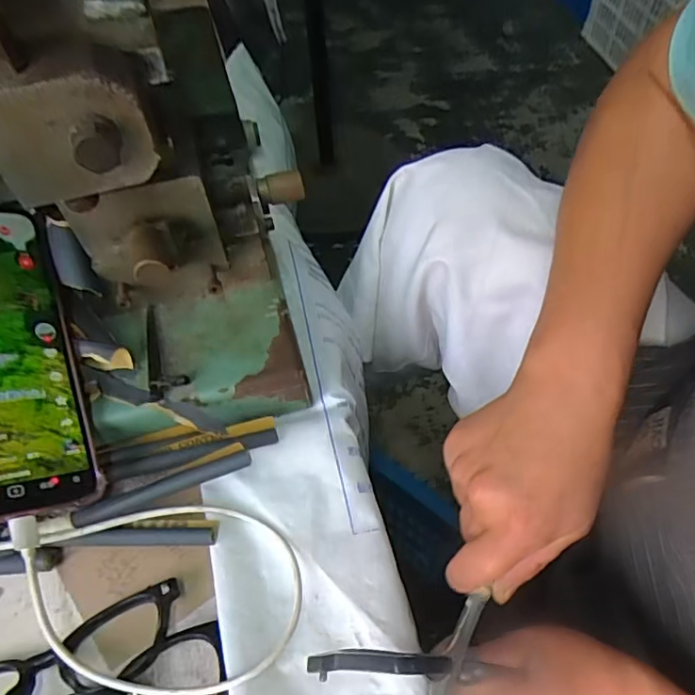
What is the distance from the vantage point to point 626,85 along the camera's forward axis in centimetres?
30.8

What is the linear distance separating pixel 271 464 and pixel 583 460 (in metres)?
0.174

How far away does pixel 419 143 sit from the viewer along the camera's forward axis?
5.987 feet

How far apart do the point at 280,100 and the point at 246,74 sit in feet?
4.708

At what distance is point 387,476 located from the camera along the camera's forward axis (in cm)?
68.2

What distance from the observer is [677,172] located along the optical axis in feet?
0.957

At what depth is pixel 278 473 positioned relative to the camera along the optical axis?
12.72 inches

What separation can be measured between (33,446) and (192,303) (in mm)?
123

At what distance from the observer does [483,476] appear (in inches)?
10.24

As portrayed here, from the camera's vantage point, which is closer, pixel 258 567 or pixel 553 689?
pixel 553 689

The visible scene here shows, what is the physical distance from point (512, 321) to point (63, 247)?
0.283 metres

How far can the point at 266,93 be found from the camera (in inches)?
23.33

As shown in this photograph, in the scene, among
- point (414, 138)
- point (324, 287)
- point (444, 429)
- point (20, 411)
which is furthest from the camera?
point (414, 138)

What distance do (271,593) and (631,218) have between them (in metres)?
0.276

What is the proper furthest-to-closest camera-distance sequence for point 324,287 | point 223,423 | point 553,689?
point 324,287 → point 223,423 → point 553,689

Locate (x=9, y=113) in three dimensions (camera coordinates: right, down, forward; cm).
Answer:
(-12.4, -8.4, 23.0)

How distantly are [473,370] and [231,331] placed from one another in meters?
0.183

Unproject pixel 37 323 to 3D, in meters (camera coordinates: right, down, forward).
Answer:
(-0.163, -0.009, 0.309)

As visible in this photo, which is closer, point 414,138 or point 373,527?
point 373,527

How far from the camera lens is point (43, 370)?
0.995 ft

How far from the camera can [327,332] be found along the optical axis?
0.399 metres

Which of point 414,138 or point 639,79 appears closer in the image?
point 639,79

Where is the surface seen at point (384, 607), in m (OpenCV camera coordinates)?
(0.020, 0.138, 0.275)
